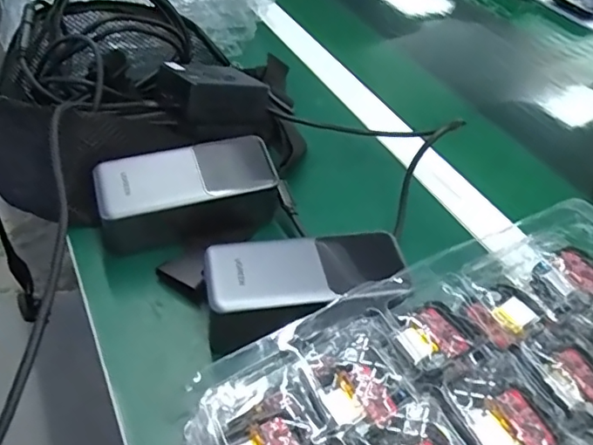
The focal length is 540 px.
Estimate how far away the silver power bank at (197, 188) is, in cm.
41.7
